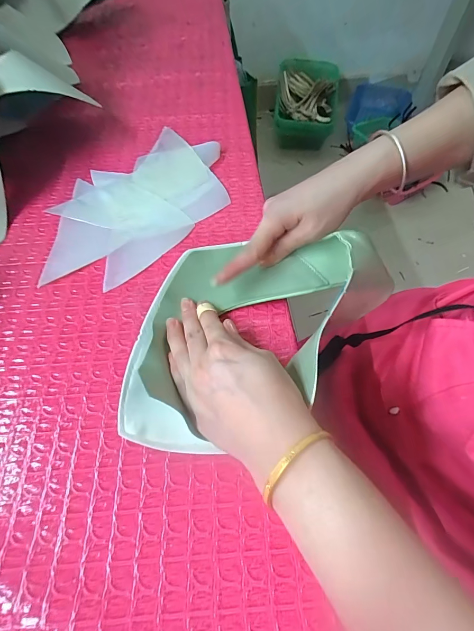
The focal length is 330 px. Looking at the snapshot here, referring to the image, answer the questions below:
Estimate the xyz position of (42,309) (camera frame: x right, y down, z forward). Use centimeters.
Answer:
(-17.2, -0.5, 29.4)

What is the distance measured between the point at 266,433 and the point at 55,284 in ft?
0.784

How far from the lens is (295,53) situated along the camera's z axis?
6.730 feet

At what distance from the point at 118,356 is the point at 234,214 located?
184 millimetres

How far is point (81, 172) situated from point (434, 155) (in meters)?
0.365

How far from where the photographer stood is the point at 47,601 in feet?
0.632

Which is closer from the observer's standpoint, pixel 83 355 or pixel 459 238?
pixel 83 355

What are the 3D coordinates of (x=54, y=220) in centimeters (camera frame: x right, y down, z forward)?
(-18.8, -9.9, 34.4)

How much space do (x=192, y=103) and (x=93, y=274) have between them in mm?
295

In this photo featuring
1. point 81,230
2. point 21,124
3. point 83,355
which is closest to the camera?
point 83,355

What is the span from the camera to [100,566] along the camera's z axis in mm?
203

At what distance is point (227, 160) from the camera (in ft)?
1.285

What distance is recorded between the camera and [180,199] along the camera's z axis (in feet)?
1.172

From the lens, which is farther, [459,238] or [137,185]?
[459,238]

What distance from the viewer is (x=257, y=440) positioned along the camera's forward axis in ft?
0.617

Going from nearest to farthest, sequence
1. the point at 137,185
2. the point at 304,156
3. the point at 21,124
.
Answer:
the point at 137,185
the point at 21,124
the point at 304,156

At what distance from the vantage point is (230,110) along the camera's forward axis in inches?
17.52

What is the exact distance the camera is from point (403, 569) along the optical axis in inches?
5.56

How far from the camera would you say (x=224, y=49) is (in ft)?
1.734

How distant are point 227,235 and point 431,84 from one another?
1.764m

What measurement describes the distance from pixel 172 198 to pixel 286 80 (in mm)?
1613

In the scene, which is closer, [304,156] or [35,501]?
[35,501]

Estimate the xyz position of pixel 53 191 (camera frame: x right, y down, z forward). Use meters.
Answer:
(-0.205, -0.138, 0.372)
